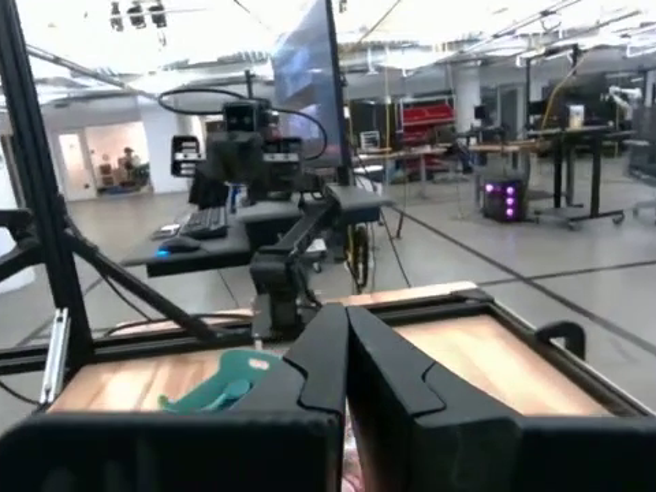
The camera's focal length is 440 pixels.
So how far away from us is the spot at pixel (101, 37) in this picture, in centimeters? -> ~481.2 centimeters
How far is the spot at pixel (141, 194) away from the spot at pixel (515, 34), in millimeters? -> ~4907 millimeters
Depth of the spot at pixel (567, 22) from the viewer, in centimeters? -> ~534.5 centimeters
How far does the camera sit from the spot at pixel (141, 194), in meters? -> ~5.299 meters
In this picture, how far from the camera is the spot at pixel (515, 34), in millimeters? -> ~5446 millimeters
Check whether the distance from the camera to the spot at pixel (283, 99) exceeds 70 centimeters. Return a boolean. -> true
